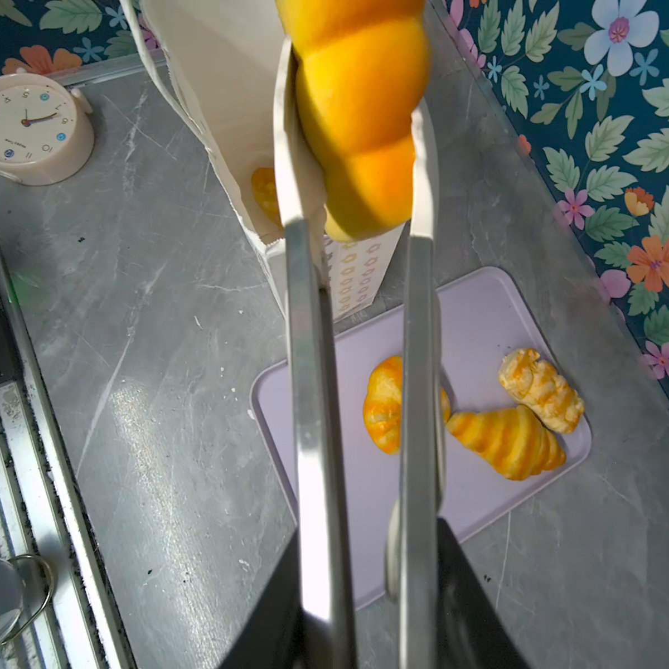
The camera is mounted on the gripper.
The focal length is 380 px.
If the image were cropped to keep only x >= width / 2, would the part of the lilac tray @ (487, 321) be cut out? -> no
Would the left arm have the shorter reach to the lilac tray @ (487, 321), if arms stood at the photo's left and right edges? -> no
